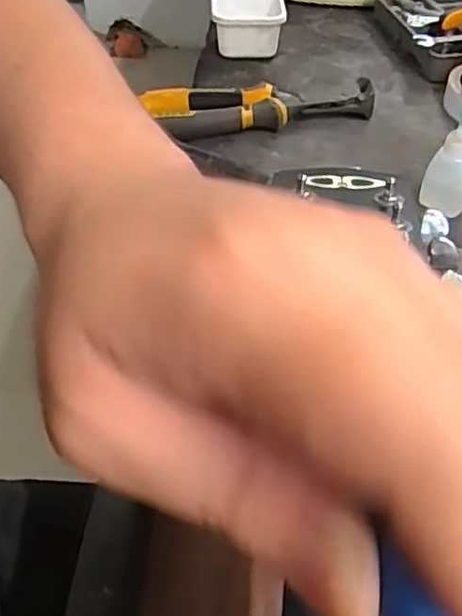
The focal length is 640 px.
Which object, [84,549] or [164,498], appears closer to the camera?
[164,498]

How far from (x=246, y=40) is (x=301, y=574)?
598 millimetres

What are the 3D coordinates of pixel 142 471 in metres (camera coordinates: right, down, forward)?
(-0.017, 0.032, 0.129)

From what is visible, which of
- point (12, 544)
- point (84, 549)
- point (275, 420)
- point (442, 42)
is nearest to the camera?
point (275, 420)

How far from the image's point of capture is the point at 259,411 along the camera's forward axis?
0.375 feet

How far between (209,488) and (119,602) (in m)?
0.20

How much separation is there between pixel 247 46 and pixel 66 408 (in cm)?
57.7

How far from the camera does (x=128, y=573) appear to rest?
30.0 cm

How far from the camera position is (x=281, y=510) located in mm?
120

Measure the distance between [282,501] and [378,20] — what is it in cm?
69.2

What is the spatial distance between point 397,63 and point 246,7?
0.17m

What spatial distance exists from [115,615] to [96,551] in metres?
0.03

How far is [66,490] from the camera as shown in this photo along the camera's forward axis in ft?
1.73

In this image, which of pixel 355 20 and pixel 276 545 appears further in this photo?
pixel 355 20

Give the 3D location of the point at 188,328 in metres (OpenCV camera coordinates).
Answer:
(-0.007, 0.003, 0.115)

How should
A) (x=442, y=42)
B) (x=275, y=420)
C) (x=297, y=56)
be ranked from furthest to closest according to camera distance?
1. (x=297, y=56)
2. (x=442, y=42)
3. (x=275, y=420)

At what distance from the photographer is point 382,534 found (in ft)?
0.36

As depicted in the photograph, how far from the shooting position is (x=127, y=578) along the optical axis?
0.981 feet

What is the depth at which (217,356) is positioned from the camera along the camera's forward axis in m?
0.11

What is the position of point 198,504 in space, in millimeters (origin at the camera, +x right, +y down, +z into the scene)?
(-6, 38, 127)

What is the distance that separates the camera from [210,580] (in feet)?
0.88

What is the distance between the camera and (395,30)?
0.66 meters

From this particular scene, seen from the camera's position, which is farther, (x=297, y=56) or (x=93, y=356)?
(x=297, y=56)
